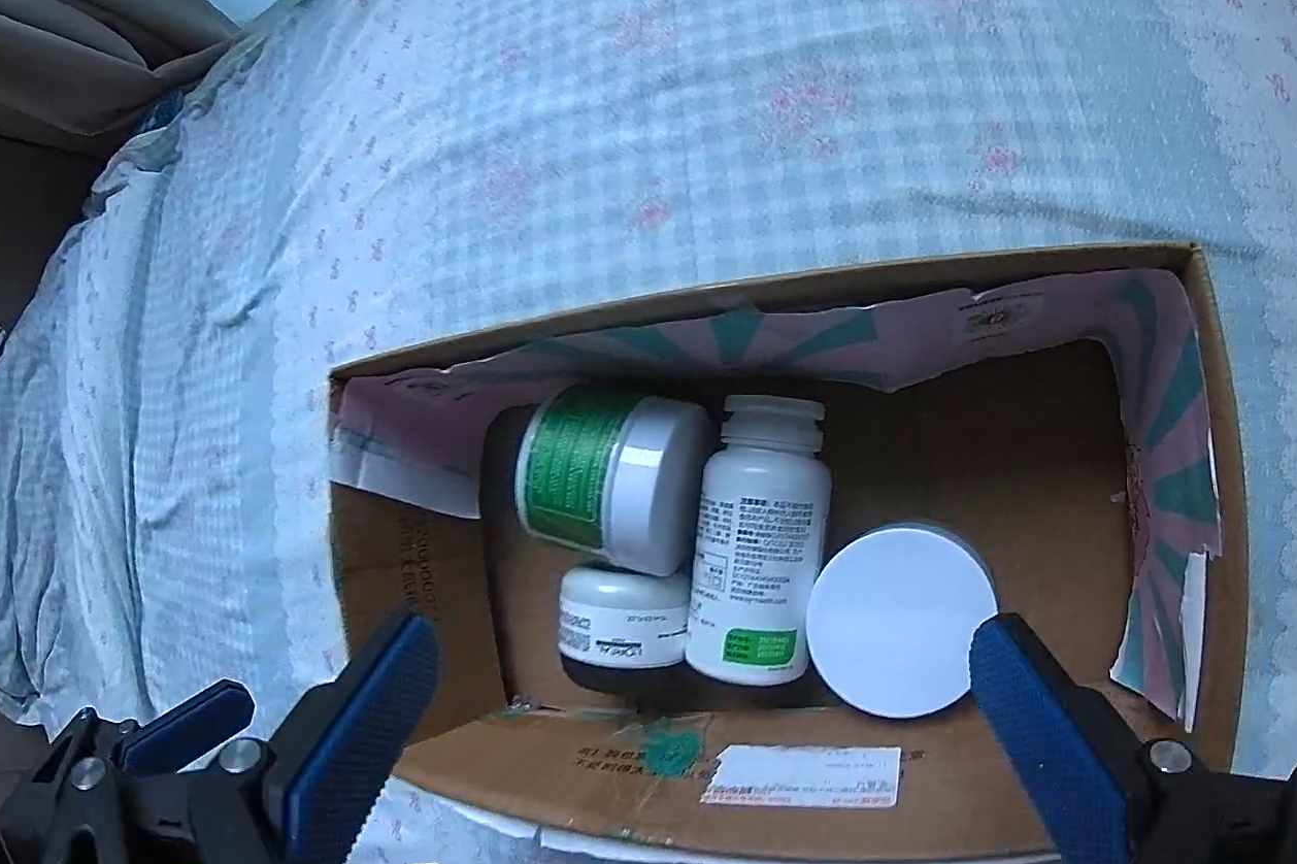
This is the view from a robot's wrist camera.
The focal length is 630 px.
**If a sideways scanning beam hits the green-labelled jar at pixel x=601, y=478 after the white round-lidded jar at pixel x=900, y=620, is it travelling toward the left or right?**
left

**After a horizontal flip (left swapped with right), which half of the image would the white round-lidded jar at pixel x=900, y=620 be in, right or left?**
left

